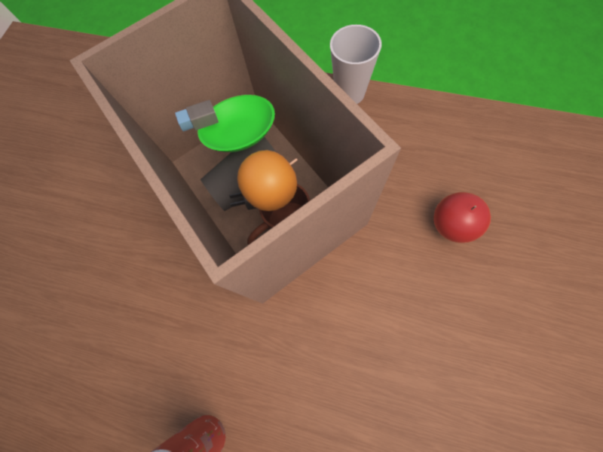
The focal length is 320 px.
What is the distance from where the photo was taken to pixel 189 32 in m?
0.39

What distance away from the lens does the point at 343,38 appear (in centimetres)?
49.4

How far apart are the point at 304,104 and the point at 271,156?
10.4 cm

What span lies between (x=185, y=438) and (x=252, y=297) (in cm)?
16.0

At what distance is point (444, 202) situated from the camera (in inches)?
17.44

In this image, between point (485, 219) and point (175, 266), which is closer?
point (485, 219)

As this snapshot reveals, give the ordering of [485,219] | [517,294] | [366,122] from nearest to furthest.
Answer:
[366,122] < [485,219] < [517,294]

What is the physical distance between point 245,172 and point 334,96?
0.12 meters

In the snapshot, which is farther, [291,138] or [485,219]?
[291,138]

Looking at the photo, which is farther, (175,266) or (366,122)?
(175,266)

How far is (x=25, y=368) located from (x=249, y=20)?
0.57 m

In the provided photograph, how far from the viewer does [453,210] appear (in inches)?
16.77

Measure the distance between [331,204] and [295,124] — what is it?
8.47 inches

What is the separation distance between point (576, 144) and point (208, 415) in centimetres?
69.3

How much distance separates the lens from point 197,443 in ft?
1.11

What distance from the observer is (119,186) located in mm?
540

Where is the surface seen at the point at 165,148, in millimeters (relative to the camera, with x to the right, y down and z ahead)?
(-220, -126, 509)

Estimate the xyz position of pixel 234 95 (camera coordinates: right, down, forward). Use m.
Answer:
(-0.110, -0.212, 0.512)

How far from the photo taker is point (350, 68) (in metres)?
0.47

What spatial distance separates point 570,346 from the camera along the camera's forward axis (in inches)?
16.62

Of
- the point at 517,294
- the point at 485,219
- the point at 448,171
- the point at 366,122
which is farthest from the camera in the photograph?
the point at 448,171

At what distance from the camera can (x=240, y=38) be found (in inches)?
16.95

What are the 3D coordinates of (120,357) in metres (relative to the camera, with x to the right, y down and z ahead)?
(-0.260, 0.189, 0.454)
